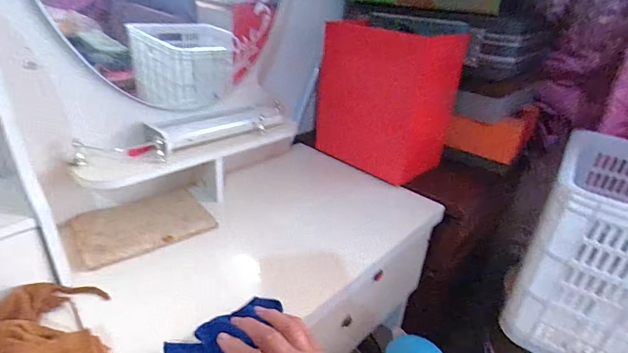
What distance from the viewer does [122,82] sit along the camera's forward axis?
5.197ft

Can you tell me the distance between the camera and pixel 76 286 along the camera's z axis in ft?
1.470

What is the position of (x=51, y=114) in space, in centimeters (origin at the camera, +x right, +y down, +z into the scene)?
(-35.2, -8.3, 49.8)

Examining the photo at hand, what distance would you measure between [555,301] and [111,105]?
0.742 m

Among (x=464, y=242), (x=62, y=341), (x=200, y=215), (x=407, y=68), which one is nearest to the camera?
(x=62, y=341)

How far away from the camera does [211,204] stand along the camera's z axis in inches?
25.10

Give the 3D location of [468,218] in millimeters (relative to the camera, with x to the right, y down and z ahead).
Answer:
(358, 97, 861)

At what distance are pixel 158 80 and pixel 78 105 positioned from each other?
33.19 inches

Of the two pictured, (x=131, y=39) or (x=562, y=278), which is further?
(x=131, y=39)

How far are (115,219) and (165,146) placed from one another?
0.454 feet

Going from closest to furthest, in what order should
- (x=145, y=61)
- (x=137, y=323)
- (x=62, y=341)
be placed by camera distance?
1. (x=62, y=341)
2. (x=137, y=323)
3. (x=145, y=61)

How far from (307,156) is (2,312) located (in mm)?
591

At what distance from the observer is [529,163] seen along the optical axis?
97.7 centimetres

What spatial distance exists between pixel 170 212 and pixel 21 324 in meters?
0.252

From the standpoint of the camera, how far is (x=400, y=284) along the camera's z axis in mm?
681

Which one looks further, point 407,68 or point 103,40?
point 103,40

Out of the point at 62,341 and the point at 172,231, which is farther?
the point at 172,231

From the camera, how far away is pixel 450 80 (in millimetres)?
708

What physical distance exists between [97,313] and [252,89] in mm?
458

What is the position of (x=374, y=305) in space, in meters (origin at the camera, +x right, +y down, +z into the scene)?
(0.100, 0.213, 0.614)

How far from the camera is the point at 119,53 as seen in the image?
77.69 inches

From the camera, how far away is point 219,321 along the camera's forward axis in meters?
0.400

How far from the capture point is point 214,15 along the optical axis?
6.038 feet
